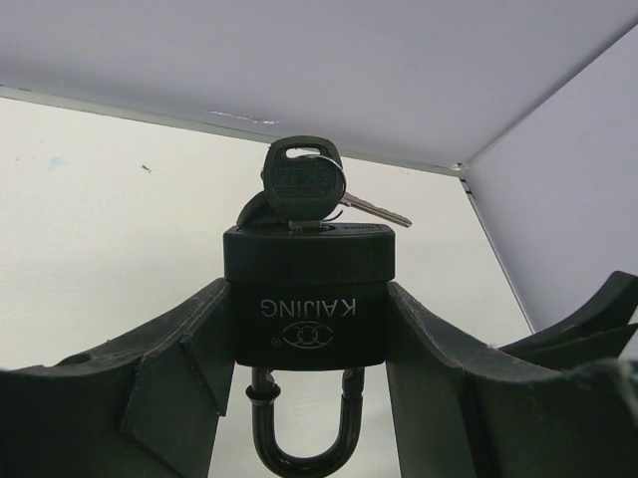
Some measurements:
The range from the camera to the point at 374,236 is 13 centimeters.
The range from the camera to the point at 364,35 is 48 centimeters.
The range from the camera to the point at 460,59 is 56 centimeters.
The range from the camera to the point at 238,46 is 45 centimeters.
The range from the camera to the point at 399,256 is 57 centimeters.
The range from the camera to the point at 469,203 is 74 centimeters.
